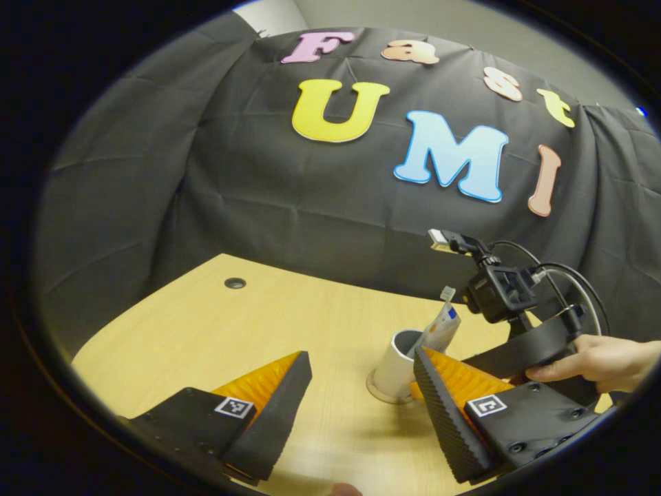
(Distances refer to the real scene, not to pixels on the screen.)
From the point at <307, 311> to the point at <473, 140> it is 85.4 centimetres.
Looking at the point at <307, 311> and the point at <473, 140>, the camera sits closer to the point at <307, 311>.
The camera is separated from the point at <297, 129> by 70.3 centimetres.
